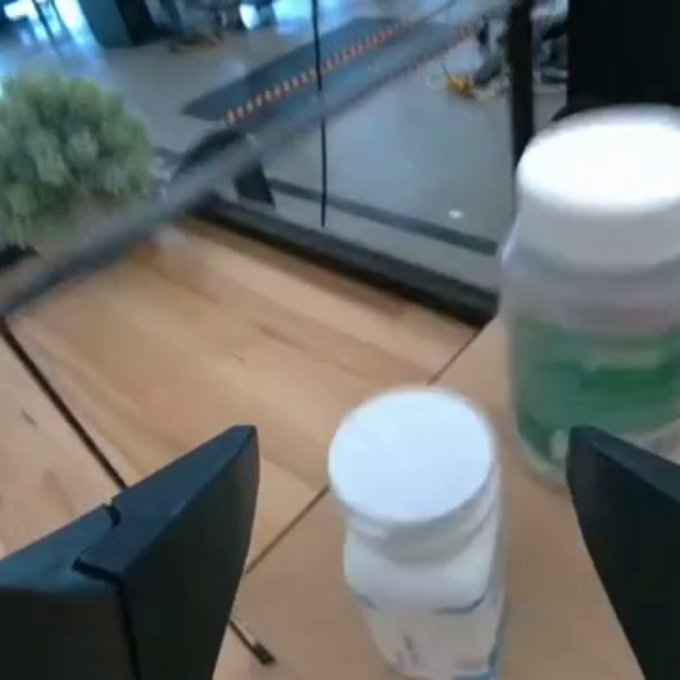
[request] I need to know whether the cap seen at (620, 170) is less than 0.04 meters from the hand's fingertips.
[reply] no
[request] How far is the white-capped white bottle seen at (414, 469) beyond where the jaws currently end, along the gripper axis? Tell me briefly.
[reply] Close to 0.024 meters.
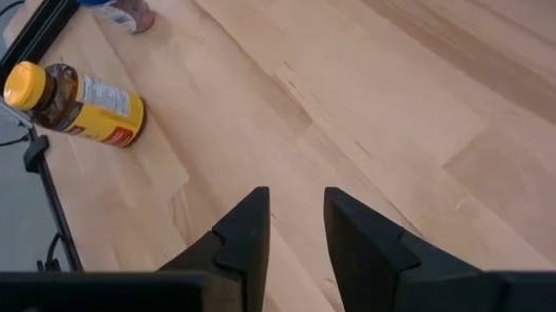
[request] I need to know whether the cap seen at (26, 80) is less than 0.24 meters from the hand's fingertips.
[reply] no
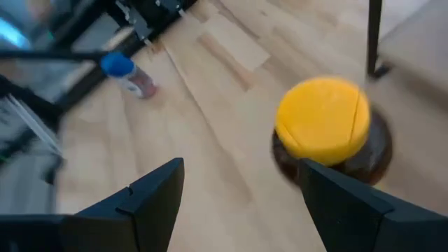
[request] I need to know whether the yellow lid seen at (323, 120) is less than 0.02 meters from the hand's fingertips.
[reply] no
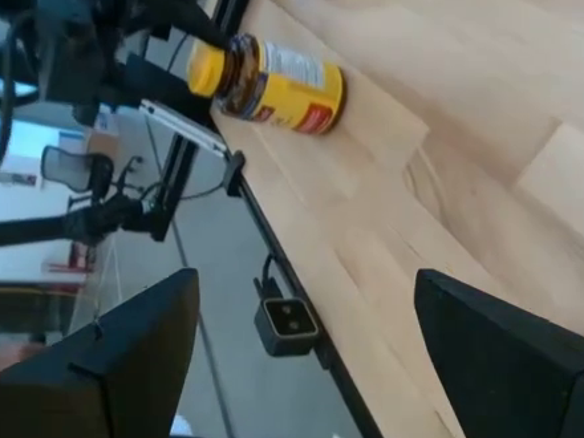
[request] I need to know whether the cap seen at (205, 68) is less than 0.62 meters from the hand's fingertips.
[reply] yes
